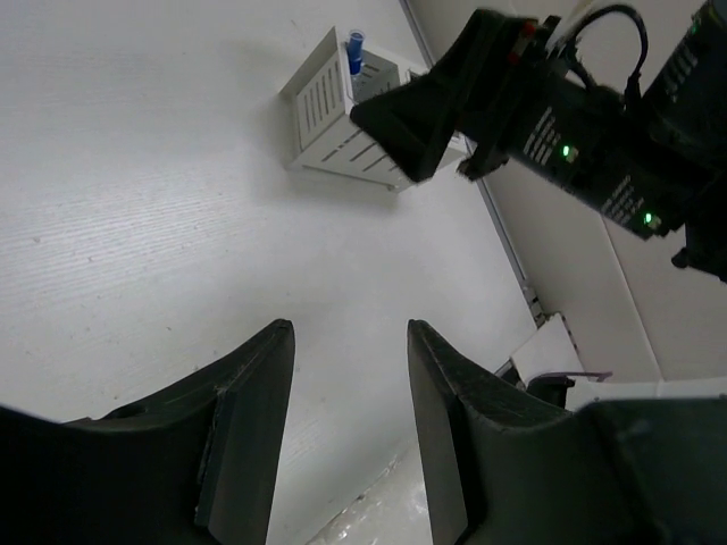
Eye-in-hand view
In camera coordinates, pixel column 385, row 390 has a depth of 0.552 metres.
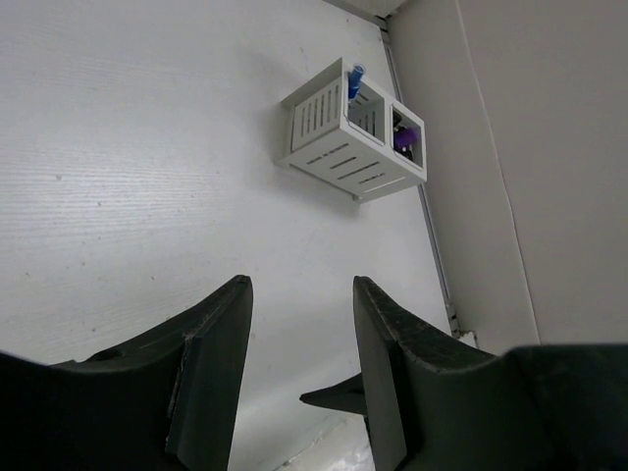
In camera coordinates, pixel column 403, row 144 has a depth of 0.575 metres.
